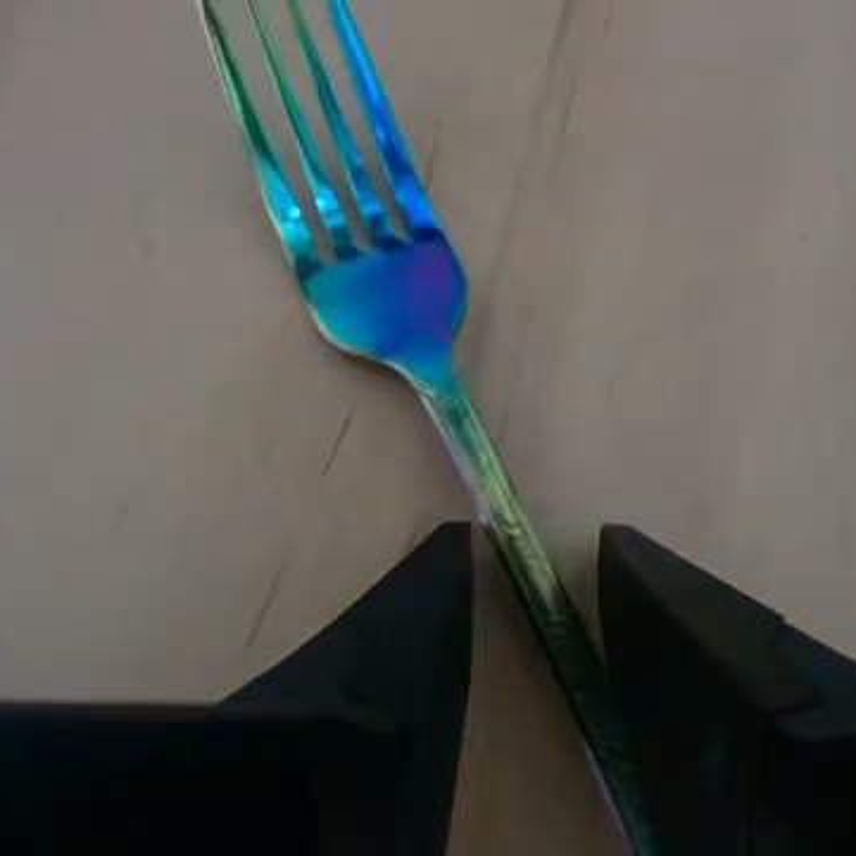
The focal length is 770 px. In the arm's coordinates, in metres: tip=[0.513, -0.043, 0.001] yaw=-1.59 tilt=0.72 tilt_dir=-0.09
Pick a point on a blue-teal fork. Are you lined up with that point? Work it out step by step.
Blue-teal fork: at (388, 272)
Going straight down, the gripper lands at: (547, 569)
Offset right in the image ~ -0.024 m
Offset up in the image ~ 0.044 m
Image right, in the arm's axes = (cos(yaw), sin(yaw)) = (cos(-1.59), sin(-1.59)) = (-0.019, -1.000)
Image up, in the arm's axes = (-sin(yaw), cos(yaw)) = (1.000, -0.019)
Move = offset right * image right + offset up * image up = -0.024 * (-0.019, -1.000) + 0.044 * (1.000, -0.019) = (0.044, 0.023) m
New position = tip + move = (0.513, -0.043) + (0.044, 0.023) = (0.557, -0.020) m
Distance to move = sqrt(0.044**2 + 0.023**2) = 0.050 m
Lined up (within 0.02 m)? 0.050 >= 0.02, so no
